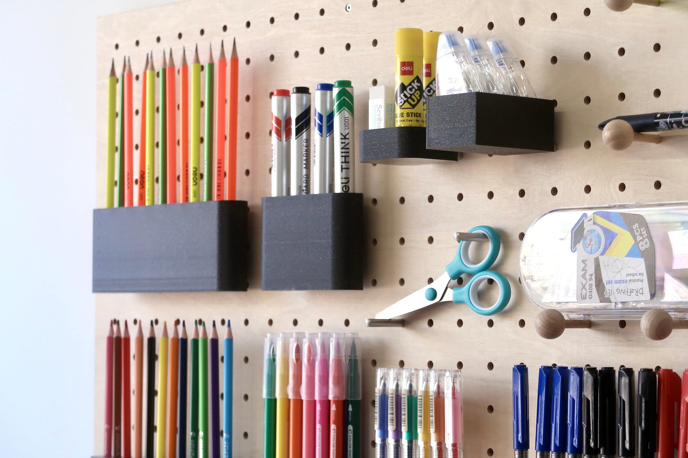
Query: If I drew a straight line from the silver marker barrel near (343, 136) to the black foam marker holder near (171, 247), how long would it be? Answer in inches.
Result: 7.4 inches.
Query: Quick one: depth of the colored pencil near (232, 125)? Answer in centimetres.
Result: 106.6 centimetres.
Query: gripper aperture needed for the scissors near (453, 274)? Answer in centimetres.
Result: 6.3 centimetres.
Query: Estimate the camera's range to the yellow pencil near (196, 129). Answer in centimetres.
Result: 108.0 centimetres.
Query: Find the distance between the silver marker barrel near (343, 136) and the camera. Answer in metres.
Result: 0.997 metres.
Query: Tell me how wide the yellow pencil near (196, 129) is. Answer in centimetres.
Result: 0.7 centimetres.
